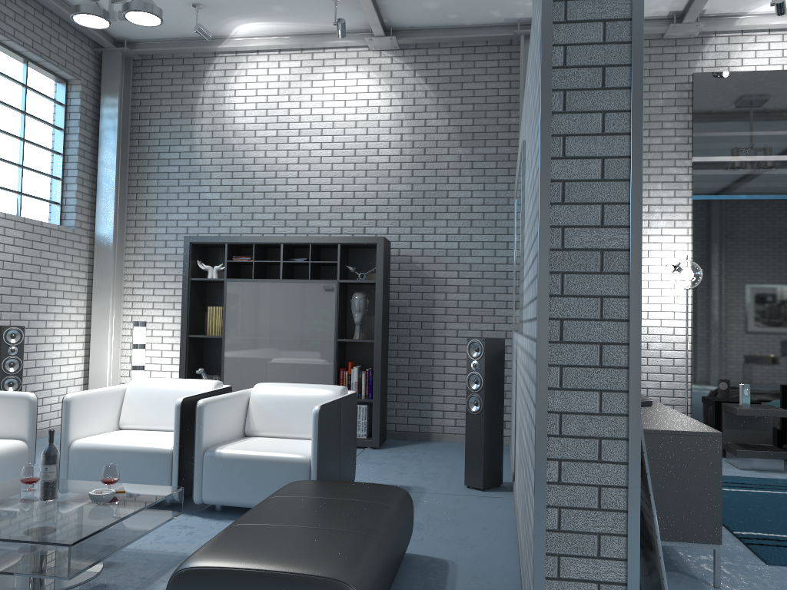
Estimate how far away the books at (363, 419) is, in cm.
625.4
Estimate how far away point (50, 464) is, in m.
3.05
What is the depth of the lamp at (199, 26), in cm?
624.3
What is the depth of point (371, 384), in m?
6.26
